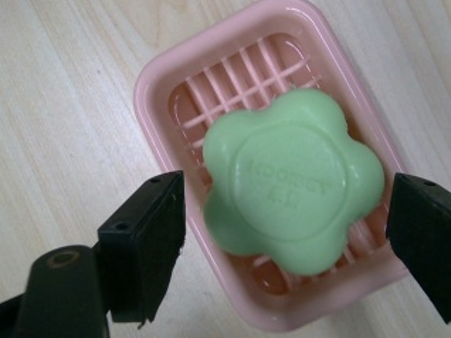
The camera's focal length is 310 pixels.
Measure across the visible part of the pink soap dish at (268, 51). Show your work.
Physical span ≈ 12.0 cm
Edges: (210, 27), (351, 301)
Span in pixels = √((351 − 210)² + (301 − 27)²) = 308 px
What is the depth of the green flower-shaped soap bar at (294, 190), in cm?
10.6
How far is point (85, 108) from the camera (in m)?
0.16
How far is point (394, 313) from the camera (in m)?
0.15
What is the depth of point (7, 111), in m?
0.16
